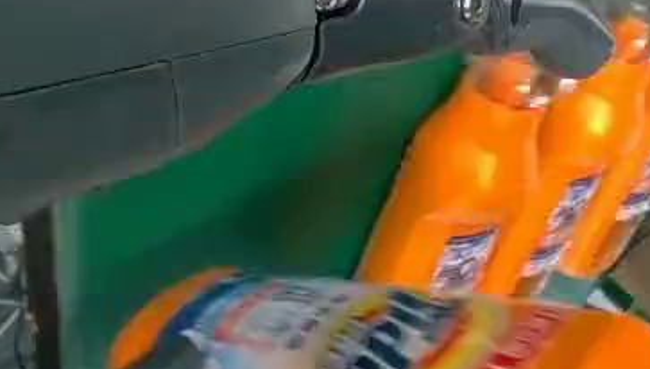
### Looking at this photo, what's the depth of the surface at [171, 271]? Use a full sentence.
The surface at [171, 271] is at a depth of 0.400 meters.

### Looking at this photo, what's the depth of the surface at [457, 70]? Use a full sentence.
The surface at [457, 70] is at a depth of 0.442 meters.

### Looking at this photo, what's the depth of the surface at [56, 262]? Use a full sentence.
The surface at [56, 262] is at a depth of 0.345 meters.

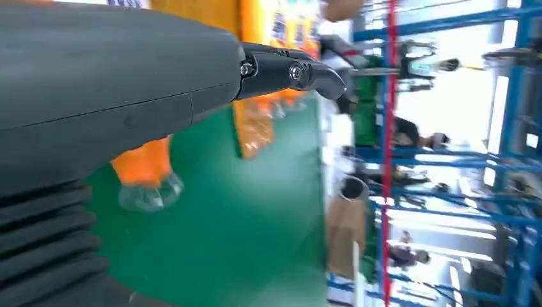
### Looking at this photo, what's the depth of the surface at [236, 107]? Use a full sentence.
The surface at [236, 107] is at a depth of 0.474 meters.

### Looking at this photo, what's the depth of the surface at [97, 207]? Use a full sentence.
The surface at [97, 207] is at a depth of 0.277 meters.

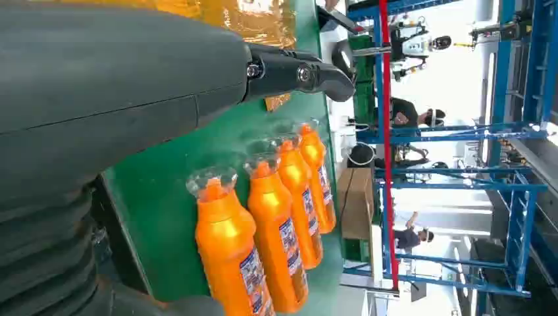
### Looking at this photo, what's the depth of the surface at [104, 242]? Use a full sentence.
The surface at [104, 242] is at a depth of 0.285 meters.

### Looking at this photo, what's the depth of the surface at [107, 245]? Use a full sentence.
The surface at [107, 245] is at a depth of 0.289 meters.

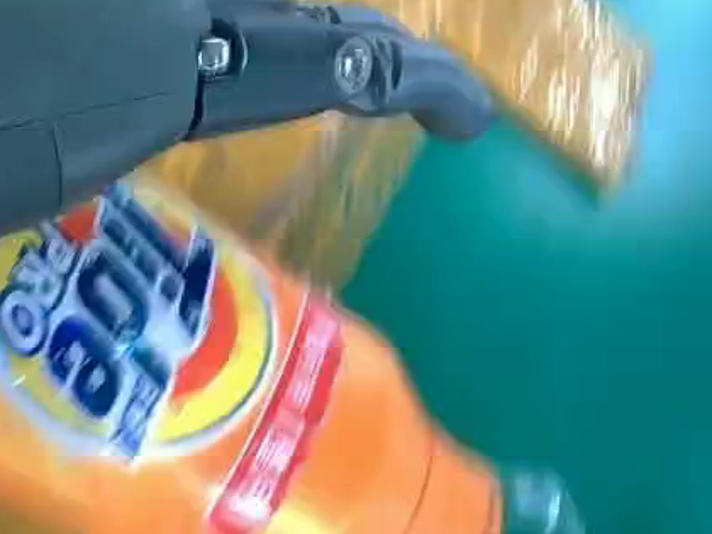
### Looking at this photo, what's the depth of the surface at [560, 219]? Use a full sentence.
The surface at [560, 219] is at a depth of 0.315 meters.

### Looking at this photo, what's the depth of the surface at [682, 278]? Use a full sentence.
The surface at [682, 278] is at a depth of 0.339 meters.

